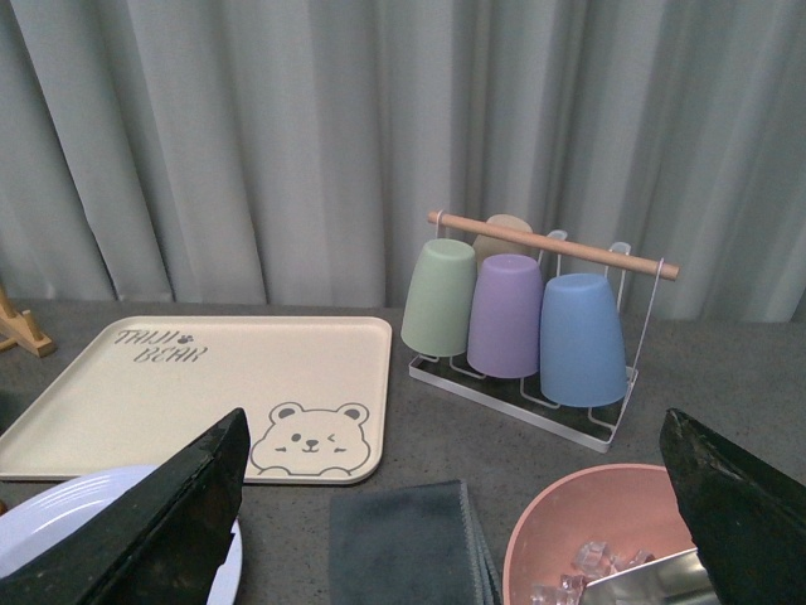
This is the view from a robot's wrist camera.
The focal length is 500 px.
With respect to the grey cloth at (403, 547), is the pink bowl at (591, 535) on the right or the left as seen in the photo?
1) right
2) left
1) right
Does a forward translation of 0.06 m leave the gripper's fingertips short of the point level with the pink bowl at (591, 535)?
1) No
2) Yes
2) Yes
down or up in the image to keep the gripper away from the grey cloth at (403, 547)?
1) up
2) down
1) up
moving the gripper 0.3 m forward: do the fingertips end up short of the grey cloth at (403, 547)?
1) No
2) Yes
1) No
